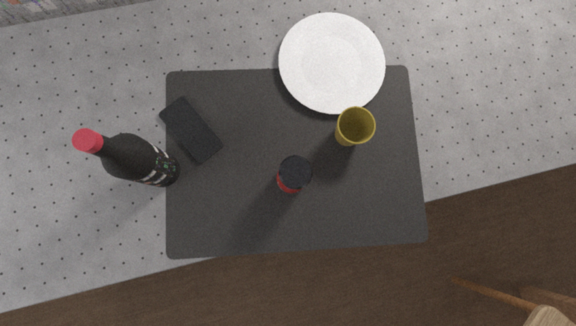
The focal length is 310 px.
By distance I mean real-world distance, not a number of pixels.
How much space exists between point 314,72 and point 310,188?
0.912 feet

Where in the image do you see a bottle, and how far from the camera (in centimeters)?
[129,157], 47.7 centimeters

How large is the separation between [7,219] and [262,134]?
1.861 feet

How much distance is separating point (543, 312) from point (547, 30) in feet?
2.57

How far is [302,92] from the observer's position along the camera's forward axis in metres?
0.73

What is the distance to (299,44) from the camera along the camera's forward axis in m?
0.75

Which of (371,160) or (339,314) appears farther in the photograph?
(339,314)

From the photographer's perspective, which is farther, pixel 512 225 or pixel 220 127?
pixel 512 225

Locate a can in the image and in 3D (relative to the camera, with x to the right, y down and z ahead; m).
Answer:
(294,174), at (0.012, 0.021, 0.587)

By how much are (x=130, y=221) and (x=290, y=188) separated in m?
0.36

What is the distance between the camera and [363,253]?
4.410 feet

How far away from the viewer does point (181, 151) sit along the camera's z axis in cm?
70.2

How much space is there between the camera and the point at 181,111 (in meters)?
0.71

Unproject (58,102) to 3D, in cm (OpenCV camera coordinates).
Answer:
(-51.8, -13.5, 70.3)

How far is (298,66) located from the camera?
0.74 metres

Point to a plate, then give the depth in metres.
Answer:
[331, 62], 0.753 metres

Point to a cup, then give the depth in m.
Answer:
(354, 126), 0.731 m

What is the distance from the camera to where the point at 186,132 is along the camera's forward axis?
2.299 ft

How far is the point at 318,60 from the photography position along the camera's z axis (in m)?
0.75

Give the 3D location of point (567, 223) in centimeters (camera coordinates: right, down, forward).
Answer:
(127.5, 27.4, 142.3)

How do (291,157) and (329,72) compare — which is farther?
(329,72)
